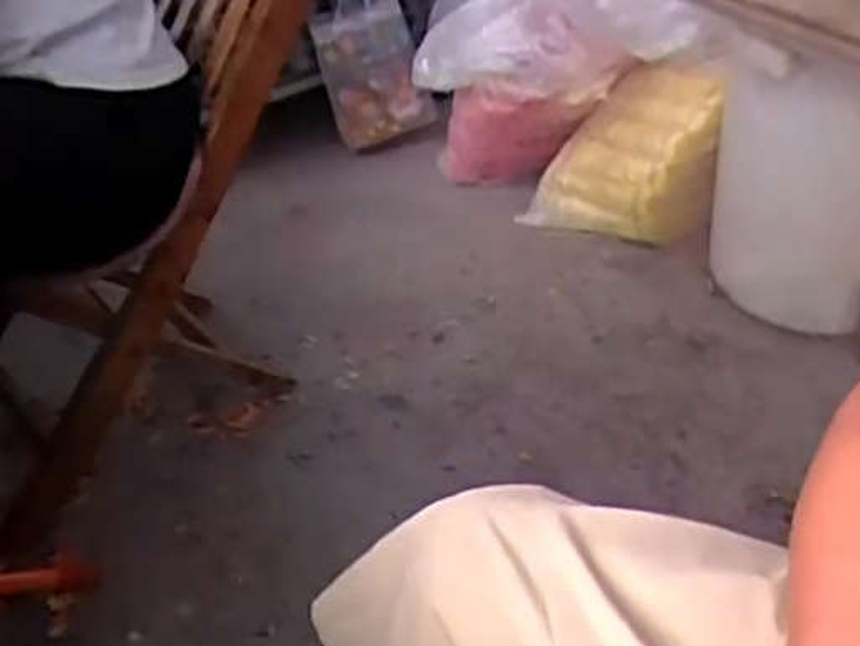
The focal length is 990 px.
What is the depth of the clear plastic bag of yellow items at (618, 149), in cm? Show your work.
Edges: (514, 217), (706, 217)
True span: about 30.6 cm
Apparent span = 706 - 514 = 192 px
Depth = focal length * true span / apparent span = 990 * 30.6 / 192 = 157.8 cm
